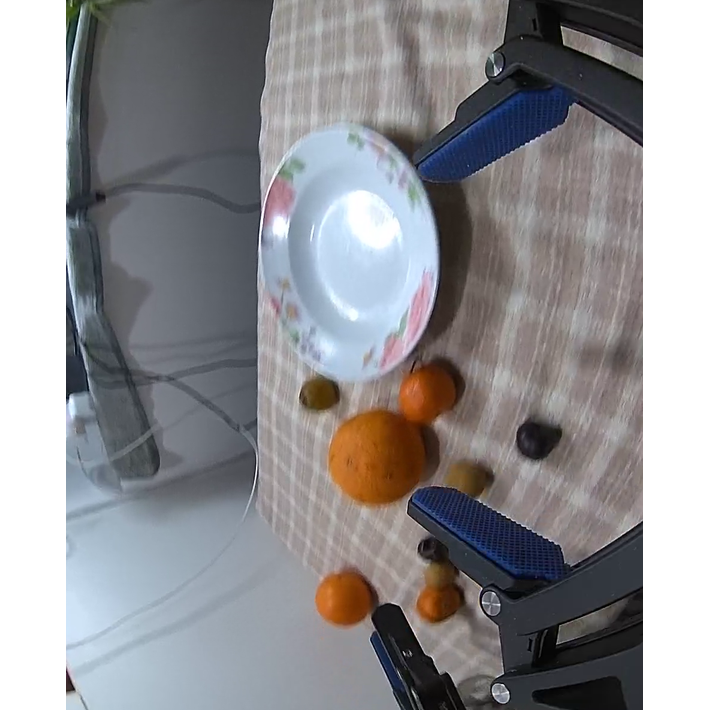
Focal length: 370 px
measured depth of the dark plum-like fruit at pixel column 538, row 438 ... 7.2 inches
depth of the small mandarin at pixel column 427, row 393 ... 8.7 inches
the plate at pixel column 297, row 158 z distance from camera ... 9.8 inches
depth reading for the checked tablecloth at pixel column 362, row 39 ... 7.9 inches
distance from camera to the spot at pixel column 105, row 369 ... 16.5 inches
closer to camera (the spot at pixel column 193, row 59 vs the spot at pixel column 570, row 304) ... The spot at pixel column 570, row 304
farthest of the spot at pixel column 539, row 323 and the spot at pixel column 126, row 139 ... The spot at pixel column 126, row 139
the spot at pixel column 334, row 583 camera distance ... 14.2 inches
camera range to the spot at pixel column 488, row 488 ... 9.1 inches
